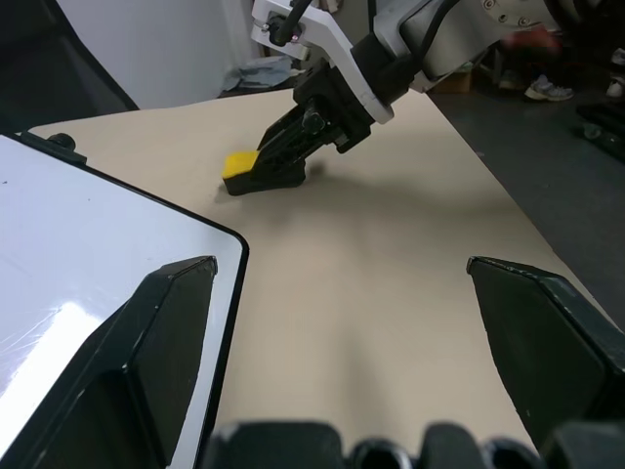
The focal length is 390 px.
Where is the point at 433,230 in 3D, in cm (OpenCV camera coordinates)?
(8.0, -0.4, 25.5)

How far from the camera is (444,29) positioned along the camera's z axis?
0.239m

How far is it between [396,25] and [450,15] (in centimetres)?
3.3

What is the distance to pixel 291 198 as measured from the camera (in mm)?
308

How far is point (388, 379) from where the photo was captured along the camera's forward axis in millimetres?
175

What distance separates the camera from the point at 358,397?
0.170 meters

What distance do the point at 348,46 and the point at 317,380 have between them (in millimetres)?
203

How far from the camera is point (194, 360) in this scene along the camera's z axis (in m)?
0.084

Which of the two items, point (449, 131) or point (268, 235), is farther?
point (449, 131)

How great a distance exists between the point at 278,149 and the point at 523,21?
0.582 ft

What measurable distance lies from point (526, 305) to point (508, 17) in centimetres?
22.0

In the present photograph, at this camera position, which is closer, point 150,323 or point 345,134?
point 150,323

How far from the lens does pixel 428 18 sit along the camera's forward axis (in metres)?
0.238

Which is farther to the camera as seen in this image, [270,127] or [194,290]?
[270,127]

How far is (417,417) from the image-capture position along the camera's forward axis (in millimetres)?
159

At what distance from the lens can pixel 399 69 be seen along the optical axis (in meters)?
0.248

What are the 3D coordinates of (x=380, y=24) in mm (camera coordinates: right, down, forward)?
(44, -138, 250)

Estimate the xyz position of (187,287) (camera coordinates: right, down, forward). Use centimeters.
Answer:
(-2.6, 1.1, 8.0)

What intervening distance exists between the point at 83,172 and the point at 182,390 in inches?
7.17

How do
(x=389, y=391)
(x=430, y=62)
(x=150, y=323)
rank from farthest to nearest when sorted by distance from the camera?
(x=430, y=62) > (x=389, y=391) > (x=150, y=323)

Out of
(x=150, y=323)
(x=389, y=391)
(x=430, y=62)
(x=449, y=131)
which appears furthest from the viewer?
(x=449, y=131)

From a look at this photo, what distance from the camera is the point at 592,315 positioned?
0.066 meters

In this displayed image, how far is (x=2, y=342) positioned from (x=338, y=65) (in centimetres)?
22.5
